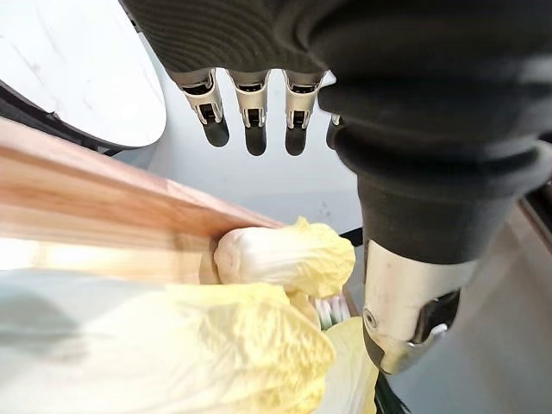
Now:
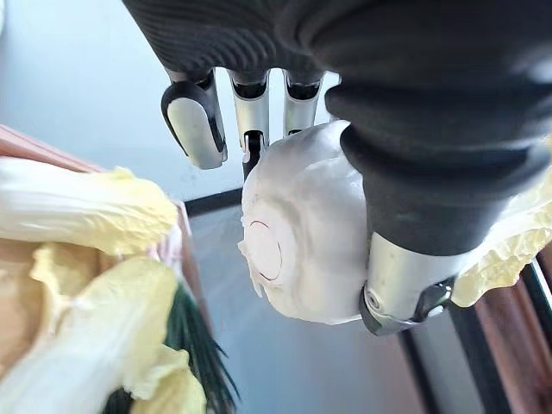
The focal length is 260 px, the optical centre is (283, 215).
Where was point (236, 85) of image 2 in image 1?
on the gripper
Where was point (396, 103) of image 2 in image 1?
on the gripper
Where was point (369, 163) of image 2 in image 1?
on the gripper
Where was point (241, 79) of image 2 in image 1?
on the gripper
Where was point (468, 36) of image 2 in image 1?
on the gripper
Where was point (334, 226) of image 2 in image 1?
out of view
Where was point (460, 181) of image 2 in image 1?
on the gripper
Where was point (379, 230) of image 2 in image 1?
on the gripper
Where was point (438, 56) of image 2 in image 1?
on the gripper
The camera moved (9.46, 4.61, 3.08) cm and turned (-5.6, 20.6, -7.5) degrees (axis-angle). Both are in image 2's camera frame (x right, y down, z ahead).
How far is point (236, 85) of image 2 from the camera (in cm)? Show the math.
In image 1: it moves with the camera, so can't triangulate
Estimated depth ≈ 13.5 cm
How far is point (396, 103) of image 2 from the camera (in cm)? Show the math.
In image 1: it moves with the camera, so can't triangulate
Estimated depth ≈ 5.0 cm
